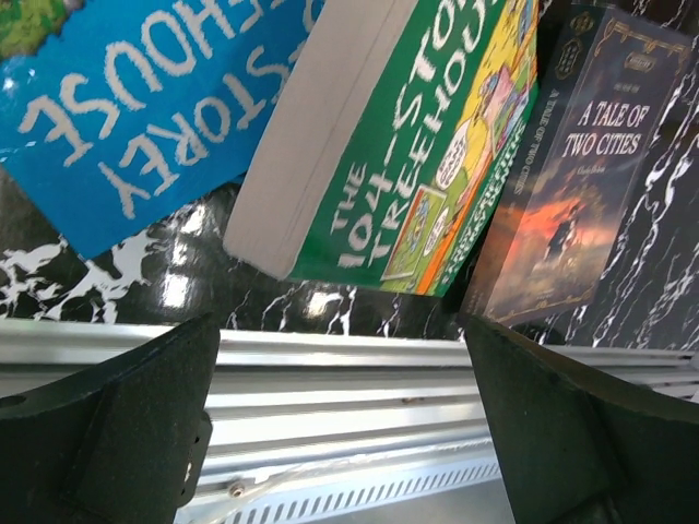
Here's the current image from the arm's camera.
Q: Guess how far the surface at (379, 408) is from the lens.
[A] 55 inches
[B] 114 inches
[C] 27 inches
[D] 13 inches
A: D
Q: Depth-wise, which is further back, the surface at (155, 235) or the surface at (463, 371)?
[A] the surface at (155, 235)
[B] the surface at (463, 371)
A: B
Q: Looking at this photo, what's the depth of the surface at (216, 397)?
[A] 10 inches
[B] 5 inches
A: A
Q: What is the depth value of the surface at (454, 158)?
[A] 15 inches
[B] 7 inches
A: B
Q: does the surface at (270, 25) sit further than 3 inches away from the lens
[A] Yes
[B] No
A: A
